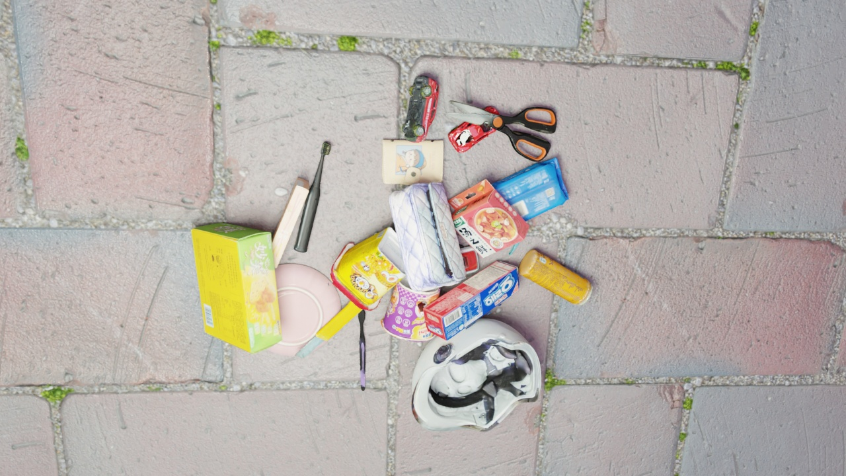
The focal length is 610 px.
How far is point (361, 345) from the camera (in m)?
1.226
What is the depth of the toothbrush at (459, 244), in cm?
118.6
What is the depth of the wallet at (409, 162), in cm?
114.2
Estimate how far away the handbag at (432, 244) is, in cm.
110.2
